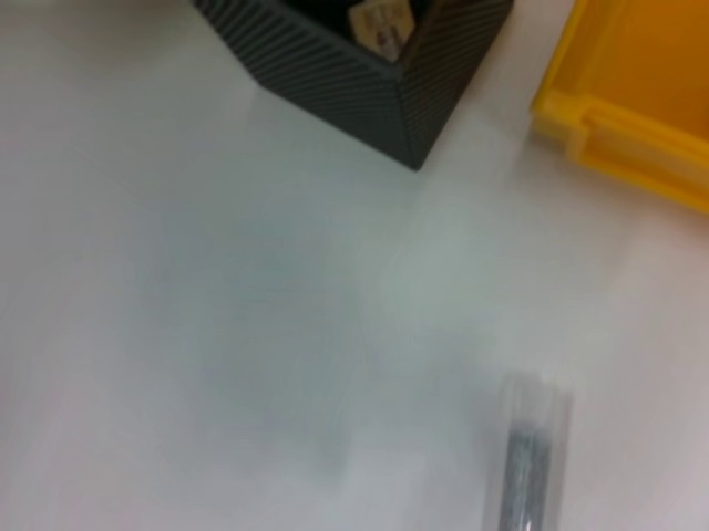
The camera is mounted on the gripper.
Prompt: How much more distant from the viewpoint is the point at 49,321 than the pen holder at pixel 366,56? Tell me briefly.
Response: About 4.2 inches.

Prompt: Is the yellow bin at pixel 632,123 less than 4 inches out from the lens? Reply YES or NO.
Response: NO

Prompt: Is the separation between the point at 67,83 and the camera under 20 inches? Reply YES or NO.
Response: YES

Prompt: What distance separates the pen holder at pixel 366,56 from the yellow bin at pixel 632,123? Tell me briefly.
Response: It comes to 3.1 inches.

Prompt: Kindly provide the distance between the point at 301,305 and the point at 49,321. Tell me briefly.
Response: Estimated: 4.0 inches.

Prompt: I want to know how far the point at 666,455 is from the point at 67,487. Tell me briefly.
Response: I get 8.6 inches.

